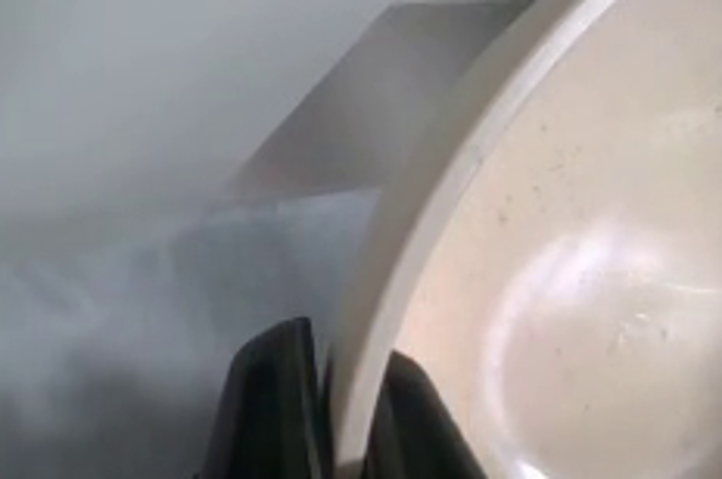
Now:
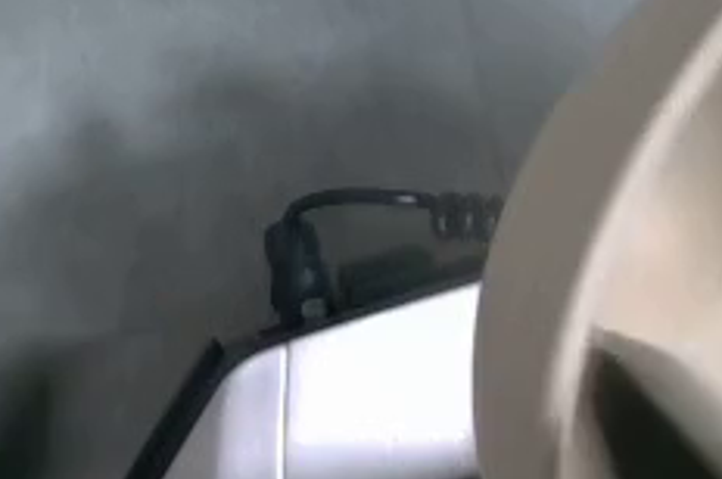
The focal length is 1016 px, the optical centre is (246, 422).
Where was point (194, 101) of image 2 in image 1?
[87, 391]
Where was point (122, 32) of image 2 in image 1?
[32, 333]
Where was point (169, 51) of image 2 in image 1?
[70, 350]
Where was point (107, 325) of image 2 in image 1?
out of view
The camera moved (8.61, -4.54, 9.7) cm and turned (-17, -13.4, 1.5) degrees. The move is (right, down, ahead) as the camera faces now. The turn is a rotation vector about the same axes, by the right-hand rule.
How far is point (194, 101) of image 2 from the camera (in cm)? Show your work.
Match in image 1: (87, 391)
Lens distortion: small
Corrected for the turn = (87, 391) rotated by (17, 13.4, -1.5) degrees = (321, 79)
Shift in x = 321 - 194 = 127 px
Pixels from centre = 321 - 246 = 75 px
Depth = (focal length × move right - pixels from centre × move ahead) / shift = (1016 × 8.61 - 75 × 9.7) / 127 = (8747.76 - 727.5) / 127 = 8020.26 / 127 = 63.2 cm
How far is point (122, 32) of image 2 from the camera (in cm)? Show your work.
Match in image 1: (32, 333)
Lens distortion: small
Corrected for the turn = (32, 333) rotated by (17, 13.4, -1.5) degrees = (261, 19)
Shift in x = 261 - 122 = 139 px
Pixels from centre = 261 - 246 = 15 px
Depth = (focal length × move right - pixels from centre × move ahead) / shift = (1016 × 8.61 - 15 × 9.7) / 139 = (8747.76 - 145.5) / 139 = 8602.26 / 139 = 61.9 cm
